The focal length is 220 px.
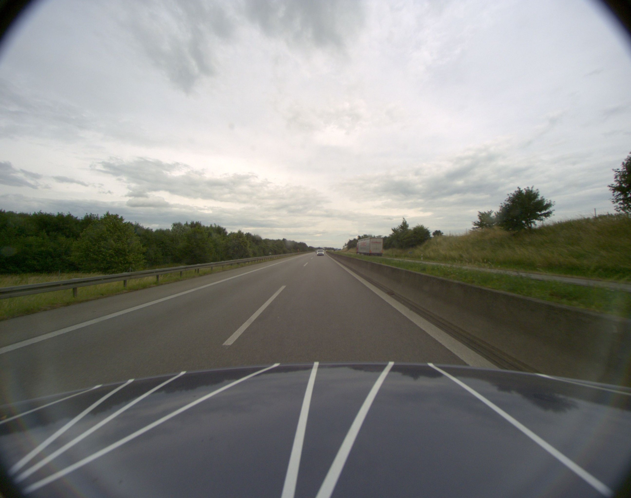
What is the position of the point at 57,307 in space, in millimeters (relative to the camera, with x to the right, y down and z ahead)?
(-7978, 1727, 6807)

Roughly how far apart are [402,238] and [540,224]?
105ft

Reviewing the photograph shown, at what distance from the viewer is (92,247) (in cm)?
1962

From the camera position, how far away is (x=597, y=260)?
51.5 ft

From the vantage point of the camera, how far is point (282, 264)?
81.8 feet

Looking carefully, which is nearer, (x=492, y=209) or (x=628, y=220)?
(x=628, y=220)

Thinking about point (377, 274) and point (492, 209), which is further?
point (492, 209)

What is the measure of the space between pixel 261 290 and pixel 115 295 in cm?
565

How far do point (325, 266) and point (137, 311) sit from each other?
52.2 feet

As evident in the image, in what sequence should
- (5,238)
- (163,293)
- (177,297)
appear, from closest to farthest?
(177,297) → (163,293) → (5,238)

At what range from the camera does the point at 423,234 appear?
167 feet

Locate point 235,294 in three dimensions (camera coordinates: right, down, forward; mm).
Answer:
(-3228, 1683, 8767)

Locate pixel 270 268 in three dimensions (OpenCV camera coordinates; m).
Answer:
(-4.17, 1.57, 20.04)

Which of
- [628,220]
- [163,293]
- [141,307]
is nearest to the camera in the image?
[141,307]

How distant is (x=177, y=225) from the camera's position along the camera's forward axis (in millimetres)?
59433

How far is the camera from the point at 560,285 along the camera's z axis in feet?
35.9

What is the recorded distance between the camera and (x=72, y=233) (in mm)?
42929

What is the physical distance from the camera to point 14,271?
30639 millimetres

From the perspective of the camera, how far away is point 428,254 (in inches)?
1588

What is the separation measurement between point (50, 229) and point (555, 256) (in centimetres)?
7314

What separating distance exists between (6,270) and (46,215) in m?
17.0

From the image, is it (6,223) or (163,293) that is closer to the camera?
(163,293)

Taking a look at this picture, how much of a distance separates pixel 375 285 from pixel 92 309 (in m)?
9.78
